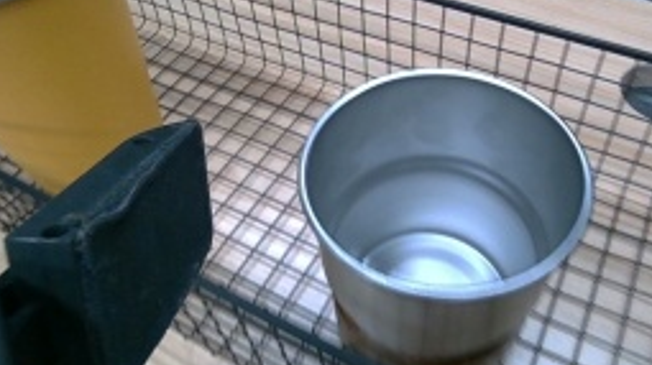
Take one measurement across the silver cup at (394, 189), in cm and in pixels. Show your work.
Physical span: about 7.6 cm
Endpoints: (311, 135), (543, 288)
Span in the image = sqrt((543 - 311)^2 + (288 - 135)^2) = 278 px
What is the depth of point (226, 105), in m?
0.293
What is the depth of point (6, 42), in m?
0.175
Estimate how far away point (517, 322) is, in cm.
15.0
